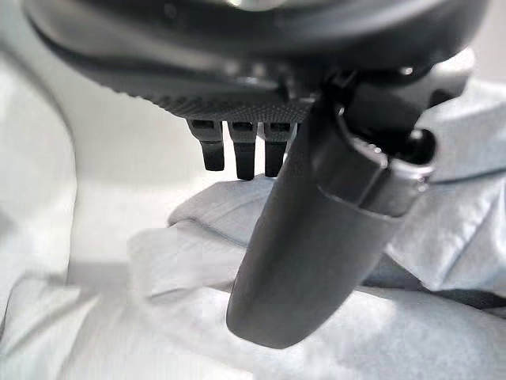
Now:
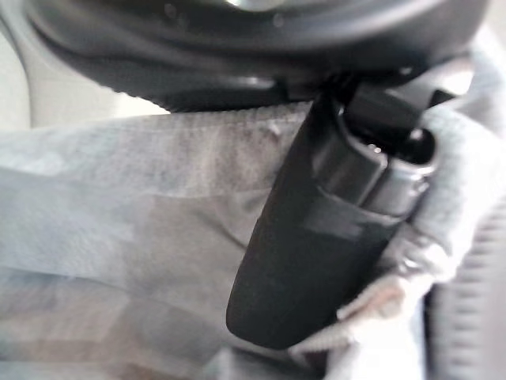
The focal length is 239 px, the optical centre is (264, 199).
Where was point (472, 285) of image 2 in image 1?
out of view
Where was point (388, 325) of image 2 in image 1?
out of view
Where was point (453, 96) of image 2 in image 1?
on the gripper
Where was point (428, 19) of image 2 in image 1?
on the gripper
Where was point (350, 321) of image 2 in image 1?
out of view
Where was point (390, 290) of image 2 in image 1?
out of view
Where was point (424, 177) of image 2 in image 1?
on the gripper
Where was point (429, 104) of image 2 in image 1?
on the gripper
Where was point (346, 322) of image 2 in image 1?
out of view
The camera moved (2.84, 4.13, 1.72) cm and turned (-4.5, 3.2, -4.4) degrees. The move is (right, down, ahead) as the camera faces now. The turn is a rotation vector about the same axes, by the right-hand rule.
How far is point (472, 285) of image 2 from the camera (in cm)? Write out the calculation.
Same point in image 1: out of view, so can't triangulate
Depth: about 7.1 cm
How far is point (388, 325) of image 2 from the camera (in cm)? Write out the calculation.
Same point in image 1: out of view, so can't triangulate
Depth: about 6.0 cm
